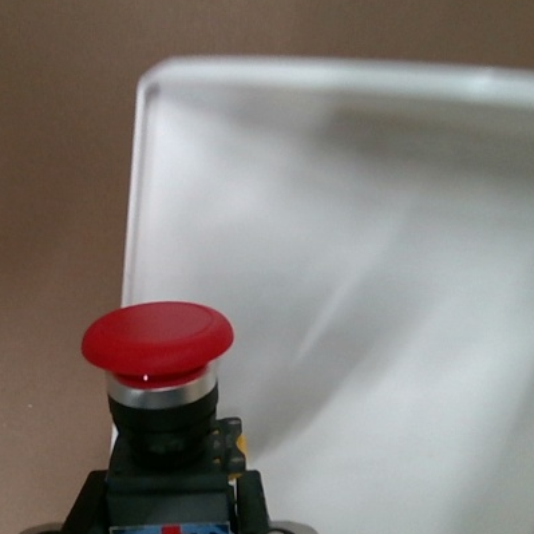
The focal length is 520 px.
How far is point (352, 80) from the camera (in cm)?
24.1
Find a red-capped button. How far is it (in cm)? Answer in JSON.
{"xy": [155, 345], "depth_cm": 12.6}
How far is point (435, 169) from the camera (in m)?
0.24
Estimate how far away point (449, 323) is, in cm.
26.9
